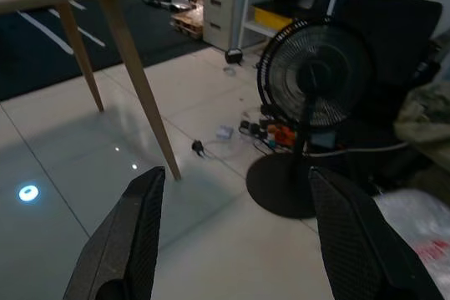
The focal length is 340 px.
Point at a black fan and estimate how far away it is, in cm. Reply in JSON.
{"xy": [315, 72], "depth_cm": 92.8}
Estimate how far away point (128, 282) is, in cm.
6.9
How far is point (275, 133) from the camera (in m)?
1.380
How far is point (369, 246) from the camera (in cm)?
7.4
